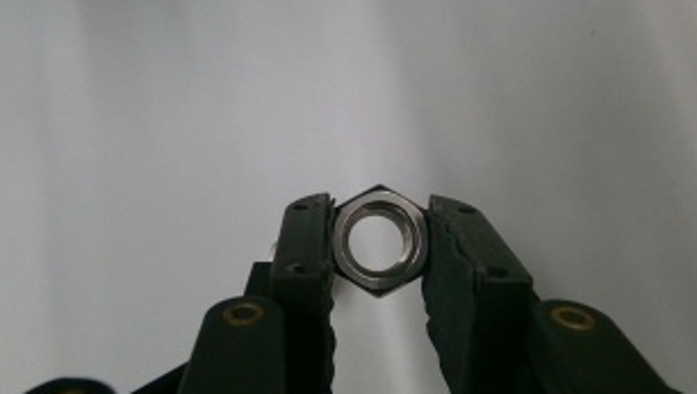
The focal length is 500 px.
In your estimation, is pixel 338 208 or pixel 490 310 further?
pixel 338 208

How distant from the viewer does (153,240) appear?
16.5cm

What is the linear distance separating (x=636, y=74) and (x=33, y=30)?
0.222 meters

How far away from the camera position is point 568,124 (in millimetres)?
165

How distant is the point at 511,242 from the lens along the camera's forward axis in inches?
6.19

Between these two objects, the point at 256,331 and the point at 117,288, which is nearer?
the point at 256,331

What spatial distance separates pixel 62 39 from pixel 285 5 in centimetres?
8.8

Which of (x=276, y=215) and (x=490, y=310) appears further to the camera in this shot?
(x=276, y=215)

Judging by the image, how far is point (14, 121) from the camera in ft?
0.588

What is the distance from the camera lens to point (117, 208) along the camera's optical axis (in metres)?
0.169

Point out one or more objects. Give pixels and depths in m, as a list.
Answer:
- nut (376, 240): 0.158 m

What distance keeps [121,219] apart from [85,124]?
40 millimetres

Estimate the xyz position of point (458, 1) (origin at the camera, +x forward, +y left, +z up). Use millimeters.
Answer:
(180, -40, 71)

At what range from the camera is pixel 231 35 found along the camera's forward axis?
0.183 m

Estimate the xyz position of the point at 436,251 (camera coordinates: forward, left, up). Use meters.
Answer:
(0.101, -0.018, -0.011)

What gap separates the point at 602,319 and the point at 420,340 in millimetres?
86

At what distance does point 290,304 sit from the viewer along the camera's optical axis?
76 millimetres

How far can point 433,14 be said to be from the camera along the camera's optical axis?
179 mm
